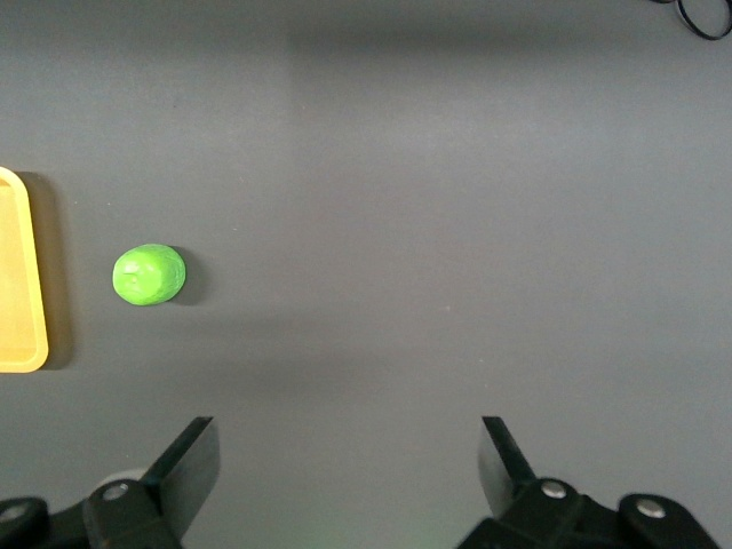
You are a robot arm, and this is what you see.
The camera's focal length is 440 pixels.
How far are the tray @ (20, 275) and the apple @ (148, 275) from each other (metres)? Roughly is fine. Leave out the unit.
0.22
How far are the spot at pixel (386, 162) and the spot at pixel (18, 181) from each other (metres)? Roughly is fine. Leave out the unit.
0.45
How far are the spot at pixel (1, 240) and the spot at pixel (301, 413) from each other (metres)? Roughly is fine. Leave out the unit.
0.46
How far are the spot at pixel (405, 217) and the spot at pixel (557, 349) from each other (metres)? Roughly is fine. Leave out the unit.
0.27
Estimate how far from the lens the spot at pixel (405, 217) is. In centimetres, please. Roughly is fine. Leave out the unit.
56
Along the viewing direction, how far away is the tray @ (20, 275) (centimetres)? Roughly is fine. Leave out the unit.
58
